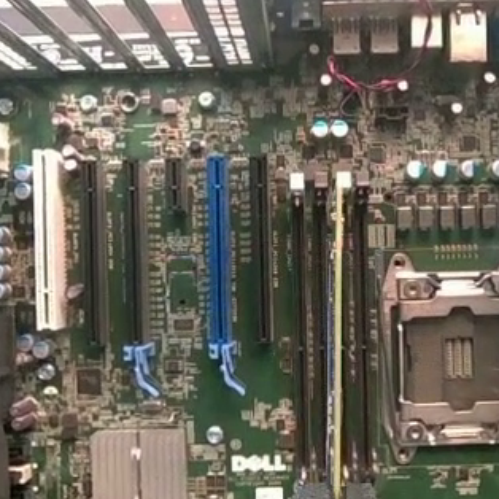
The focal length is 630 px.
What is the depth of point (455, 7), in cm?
28.0
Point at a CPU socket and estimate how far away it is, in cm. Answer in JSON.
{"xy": [461, 374], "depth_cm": 30.9}
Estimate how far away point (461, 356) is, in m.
0.309
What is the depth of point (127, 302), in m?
0.308
